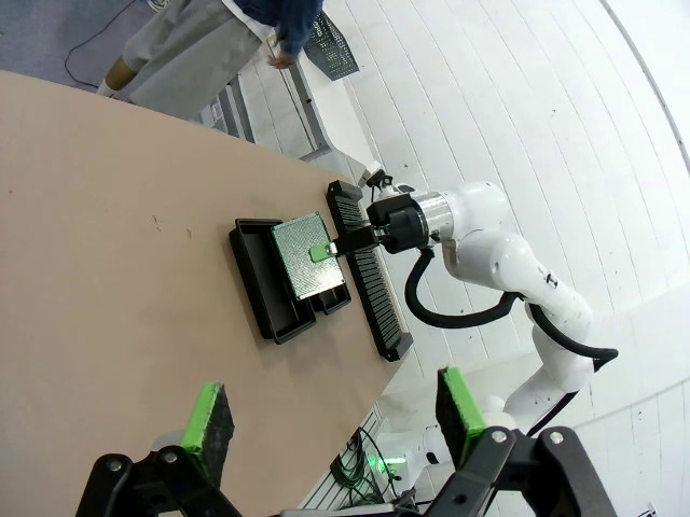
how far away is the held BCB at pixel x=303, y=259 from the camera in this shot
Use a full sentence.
The camera is separated from the held BCB at pixel x=303, y=259 by 23.0 in.
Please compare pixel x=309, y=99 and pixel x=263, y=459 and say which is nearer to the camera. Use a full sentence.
Of pixel x=309, y=99 and pixel x=263, y=459, the one in front from the camera's view is pixel x=263, y=459.
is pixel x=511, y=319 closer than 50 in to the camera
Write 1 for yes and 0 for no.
0
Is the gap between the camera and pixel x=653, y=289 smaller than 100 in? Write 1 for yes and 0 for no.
1
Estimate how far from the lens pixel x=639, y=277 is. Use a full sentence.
Pixel x=639, y=277 appears at a camera distance of 65.0 in.
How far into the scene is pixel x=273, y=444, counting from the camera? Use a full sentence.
The range from the camera to pixel x=273, y=444 is 19.0 in.
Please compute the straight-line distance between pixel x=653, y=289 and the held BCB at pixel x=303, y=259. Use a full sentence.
The real-world distance between pixel x=653, y=289 and the held BCB at pixel x=303, y=259 is approximately 79.1 in.
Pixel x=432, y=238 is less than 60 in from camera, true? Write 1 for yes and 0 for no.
1
